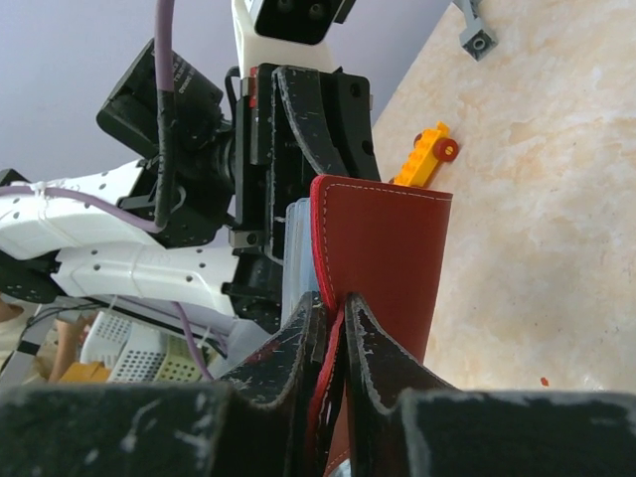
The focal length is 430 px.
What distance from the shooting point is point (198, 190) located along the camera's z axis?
31.9 cm

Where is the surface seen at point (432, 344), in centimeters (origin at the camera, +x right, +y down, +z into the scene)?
(10.9, 10.0, 40.0)

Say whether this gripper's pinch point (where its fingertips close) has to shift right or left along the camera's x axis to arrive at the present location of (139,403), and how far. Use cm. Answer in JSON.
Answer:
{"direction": "left", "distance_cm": 2.0}

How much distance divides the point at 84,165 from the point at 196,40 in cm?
25.8

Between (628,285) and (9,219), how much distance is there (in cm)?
50.8

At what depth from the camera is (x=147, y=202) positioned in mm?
344

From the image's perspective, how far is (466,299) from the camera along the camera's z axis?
387 mm

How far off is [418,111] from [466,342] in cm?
36.4

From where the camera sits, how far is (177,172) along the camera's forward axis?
29.8cm

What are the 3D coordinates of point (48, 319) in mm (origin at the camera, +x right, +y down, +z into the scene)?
(-438, 132, 725)

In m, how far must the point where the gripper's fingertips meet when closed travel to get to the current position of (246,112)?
0.12

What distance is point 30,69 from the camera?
621 mm

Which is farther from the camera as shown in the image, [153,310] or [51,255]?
[153,310]

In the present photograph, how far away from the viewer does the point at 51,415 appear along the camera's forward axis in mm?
33

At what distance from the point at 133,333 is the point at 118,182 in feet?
1.79

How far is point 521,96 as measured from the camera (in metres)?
0.44

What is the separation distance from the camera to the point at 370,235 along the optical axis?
0.14 metres

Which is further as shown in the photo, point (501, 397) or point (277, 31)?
point (277, 31)

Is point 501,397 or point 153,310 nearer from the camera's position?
point 501,397

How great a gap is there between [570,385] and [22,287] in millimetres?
513

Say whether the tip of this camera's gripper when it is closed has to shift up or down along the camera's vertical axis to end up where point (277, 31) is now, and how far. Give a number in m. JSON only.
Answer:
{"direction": "up", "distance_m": 0.131}

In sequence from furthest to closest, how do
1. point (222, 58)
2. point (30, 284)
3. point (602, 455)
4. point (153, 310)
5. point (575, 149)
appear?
point (153, 310) > point (222, 58) > point (30, 284) > point (575, 149) > point (602, 455)

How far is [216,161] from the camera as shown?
0.29 metres

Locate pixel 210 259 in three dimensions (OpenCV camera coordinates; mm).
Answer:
(-115, 23, 471)

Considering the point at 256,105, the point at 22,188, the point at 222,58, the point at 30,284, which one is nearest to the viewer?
the point at 256,105

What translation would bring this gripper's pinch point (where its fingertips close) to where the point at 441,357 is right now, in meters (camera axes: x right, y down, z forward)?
(0.107, 0.087, 0.235)

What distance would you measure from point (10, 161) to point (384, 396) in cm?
76.7
